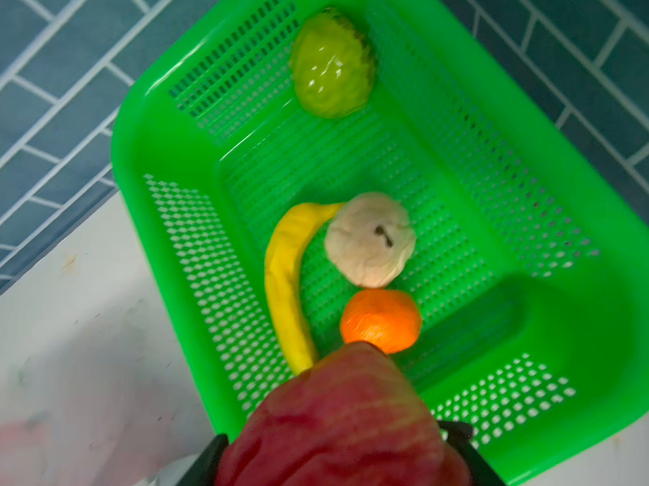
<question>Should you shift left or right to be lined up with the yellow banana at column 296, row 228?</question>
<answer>Left.</answer>
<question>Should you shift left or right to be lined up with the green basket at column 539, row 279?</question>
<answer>Right.</answer>
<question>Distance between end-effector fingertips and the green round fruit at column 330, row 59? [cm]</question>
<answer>~26.2 cm.</answer>
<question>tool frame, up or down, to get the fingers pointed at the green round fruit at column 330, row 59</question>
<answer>Up.</answer>
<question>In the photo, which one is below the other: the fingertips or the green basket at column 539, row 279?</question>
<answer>The fingertips.</answer>
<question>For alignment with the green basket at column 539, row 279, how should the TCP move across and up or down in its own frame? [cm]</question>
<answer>Right 15.9 cm / down 2.6 cm.</answer>
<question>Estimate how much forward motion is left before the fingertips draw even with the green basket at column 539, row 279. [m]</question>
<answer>~0.144 m.</answer>
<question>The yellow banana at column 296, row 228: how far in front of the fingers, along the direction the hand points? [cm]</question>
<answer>~20.3 cm.</answer>
